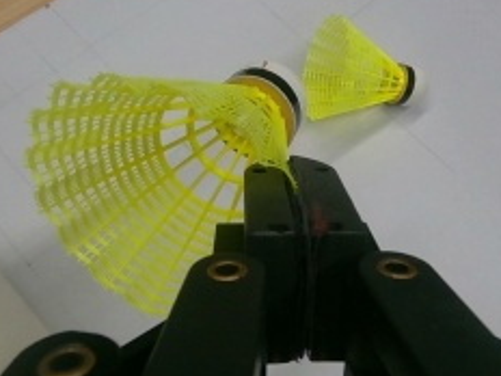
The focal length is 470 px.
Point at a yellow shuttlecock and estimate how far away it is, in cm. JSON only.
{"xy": [355, 78], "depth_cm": 29.1}
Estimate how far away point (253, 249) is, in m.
0.088
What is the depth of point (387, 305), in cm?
7.0
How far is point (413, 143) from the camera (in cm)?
32.0
